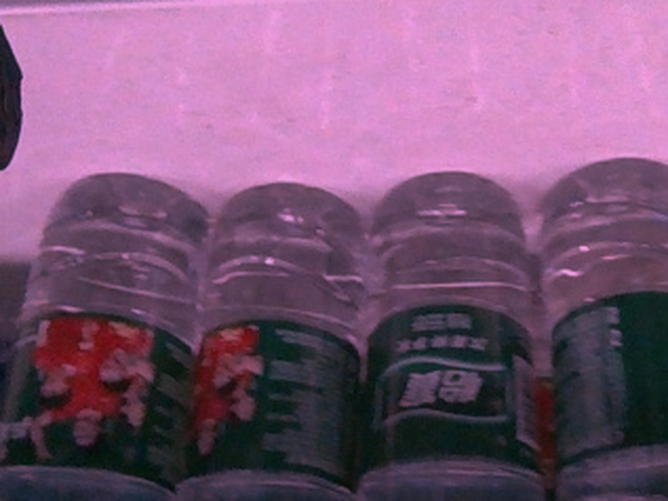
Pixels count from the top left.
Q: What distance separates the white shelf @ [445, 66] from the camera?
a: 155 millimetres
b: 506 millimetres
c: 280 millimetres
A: c: 280 millimetres
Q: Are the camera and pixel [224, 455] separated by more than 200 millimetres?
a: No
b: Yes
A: b: Yes
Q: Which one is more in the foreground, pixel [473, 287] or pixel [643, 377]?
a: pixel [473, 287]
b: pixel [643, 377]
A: b: pixel [643, 377]
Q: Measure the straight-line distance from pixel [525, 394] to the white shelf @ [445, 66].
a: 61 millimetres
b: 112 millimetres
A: b: 112 millimetres
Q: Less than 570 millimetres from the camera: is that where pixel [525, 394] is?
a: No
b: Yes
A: b: Yes
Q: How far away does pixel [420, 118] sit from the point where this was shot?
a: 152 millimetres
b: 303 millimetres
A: b: 303 millimetres
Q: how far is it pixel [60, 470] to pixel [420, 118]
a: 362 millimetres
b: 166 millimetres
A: b: 166 millimetres
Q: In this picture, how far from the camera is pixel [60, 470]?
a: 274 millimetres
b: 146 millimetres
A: a: 274 millimetres
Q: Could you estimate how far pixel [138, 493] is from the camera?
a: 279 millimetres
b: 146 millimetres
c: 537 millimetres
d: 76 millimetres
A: a: 279 millimetres
